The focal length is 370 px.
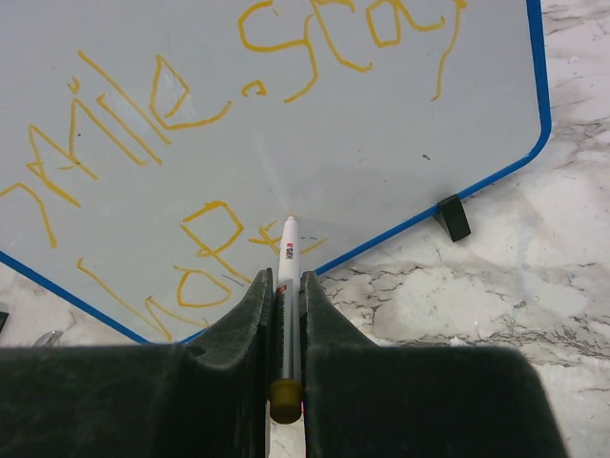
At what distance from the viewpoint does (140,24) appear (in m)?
0.145

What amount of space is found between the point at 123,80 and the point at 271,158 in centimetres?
7.3

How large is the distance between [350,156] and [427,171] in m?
0.050

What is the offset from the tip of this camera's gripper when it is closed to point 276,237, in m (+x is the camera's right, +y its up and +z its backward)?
(-0.013, 0.016, -0.076)

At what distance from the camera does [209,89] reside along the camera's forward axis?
0.164 metres

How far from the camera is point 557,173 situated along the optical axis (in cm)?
23.7

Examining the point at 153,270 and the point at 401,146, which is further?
the point at 153,270

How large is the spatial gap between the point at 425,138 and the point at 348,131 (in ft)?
0.147

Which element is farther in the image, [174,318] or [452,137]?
[174,318]

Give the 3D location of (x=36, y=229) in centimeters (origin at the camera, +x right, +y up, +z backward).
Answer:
(-14.3, 0.1, -19.5)

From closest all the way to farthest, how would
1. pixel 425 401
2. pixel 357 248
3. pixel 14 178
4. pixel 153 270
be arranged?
pixel 425 401
pixel 14 178
pixel 153 270
pixel 357 248

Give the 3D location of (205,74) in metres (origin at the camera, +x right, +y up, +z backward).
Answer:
(-0.044, 0.068, -0.160)

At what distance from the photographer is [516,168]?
0.749 feet

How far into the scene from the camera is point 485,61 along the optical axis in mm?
177

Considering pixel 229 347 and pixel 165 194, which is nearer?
pixel 229 347

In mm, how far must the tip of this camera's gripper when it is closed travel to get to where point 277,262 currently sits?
89

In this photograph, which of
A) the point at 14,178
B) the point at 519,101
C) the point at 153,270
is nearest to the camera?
the point at 14,178

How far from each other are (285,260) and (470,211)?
0.147 m

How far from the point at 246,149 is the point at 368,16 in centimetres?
8.0

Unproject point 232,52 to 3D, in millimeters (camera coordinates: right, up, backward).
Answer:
(-32, 75, -156)

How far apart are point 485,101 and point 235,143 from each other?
0.130 m

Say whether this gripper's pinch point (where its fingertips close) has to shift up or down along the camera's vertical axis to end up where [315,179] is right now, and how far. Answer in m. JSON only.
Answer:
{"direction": "up", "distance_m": 0.047}

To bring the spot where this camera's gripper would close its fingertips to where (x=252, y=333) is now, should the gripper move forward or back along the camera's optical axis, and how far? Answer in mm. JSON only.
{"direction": "back", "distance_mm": 62}

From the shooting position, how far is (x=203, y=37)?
5.95 inches

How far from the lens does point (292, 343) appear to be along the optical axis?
102 mm

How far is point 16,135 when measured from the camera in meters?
0.164

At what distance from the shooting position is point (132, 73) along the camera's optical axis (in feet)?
0.510
